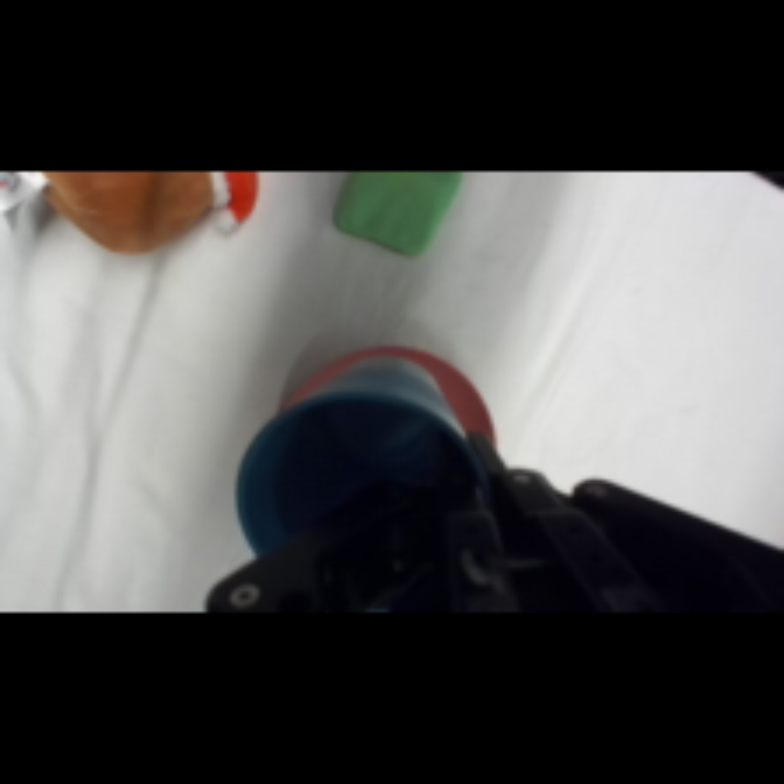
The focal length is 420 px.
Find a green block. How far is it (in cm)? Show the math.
Pixel: (404, 215)
Endpoints: (337, 213), (446, 213)
Apparent size = 446 - 337 = 109 px
Physical size ≈ 8.3 cm
Depth = focal length × physical size / apparent size = 420 × 8.3 / 109 = 32.0 cm
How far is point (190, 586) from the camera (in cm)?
35.9
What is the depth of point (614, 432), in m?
0.44
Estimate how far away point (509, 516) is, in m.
0.11
